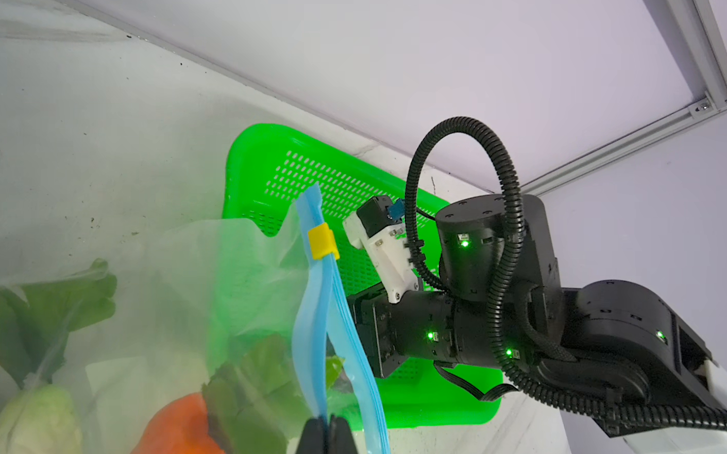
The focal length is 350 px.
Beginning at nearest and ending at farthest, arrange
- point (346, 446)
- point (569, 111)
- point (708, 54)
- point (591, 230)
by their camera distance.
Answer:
point (346, 446) → point (708, 54) → point (569, 111) → point (591, 230)

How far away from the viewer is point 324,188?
0.411m

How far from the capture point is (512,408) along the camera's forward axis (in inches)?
24.11

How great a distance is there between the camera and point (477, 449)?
1.708 feet

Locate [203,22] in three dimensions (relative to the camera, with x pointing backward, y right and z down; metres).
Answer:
(-0.414, -0.197, -0.232)

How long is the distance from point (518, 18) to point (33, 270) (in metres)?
0.585

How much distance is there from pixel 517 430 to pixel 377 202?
19.67 inches

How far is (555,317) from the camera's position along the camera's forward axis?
9.67 inches

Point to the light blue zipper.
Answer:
(313, 313)

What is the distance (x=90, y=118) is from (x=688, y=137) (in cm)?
94.6

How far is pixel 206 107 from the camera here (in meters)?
0.411

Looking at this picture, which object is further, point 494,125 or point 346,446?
point 494,125

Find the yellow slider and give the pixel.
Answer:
[322, 241]

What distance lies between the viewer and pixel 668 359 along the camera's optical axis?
208 millimetres

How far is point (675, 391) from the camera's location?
207 mm

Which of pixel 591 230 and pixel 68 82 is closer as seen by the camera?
pixel 68 82

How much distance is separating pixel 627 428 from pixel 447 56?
17.56 inches

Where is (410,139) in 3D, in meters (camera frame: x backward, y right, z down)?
(-0.657, 0.081, -0.149)

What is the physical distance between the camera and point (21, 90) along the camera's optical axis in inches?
11.32
